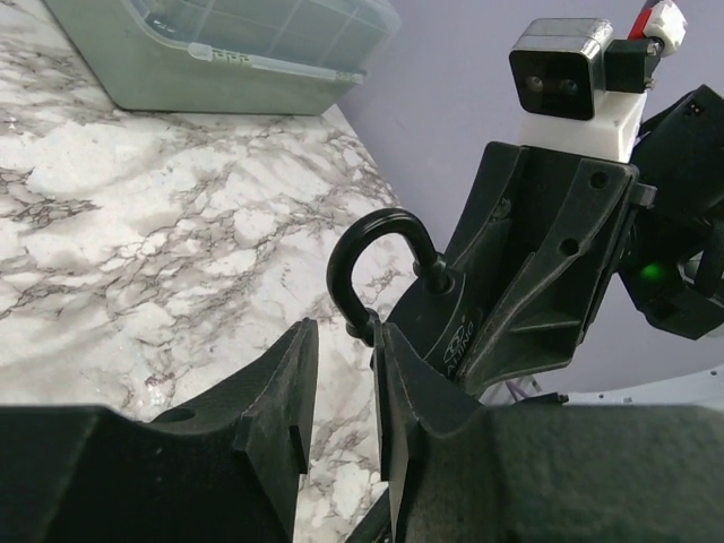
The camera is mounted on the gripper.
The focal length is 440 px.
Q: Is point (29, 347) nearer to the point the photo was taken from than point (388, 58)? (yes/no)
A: Yes.
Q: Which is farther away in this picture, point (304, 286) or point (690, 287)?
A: Point (304, 286).
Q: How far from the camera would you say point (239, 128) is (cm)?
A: 61.3 cm.
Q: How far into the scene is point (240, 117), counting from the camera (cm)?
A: 63.0 cm.
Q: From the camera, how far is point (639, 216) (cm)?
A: 27.4 cm.
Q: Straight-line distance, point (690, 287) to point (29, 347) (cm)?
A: 44.7 cm.
